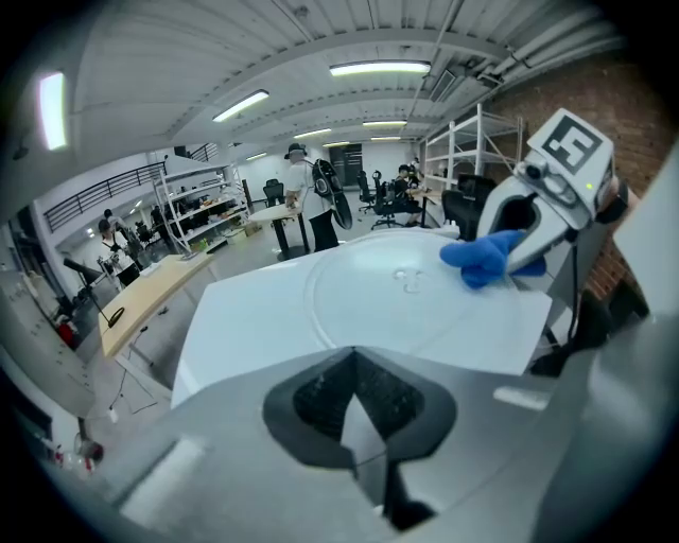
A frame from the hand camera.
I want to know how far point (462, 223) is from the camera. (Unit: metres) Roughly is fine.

0.99 m

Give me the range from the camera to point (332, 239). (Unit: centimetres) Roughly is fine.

198 cm

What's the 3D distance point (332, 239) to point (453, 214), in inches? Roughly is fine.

54 in

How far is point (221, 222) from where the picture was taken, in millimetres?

3026 mm

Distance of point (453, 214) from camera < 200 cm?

yep

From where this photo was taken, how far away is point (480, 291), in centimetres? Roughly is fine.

15 cm

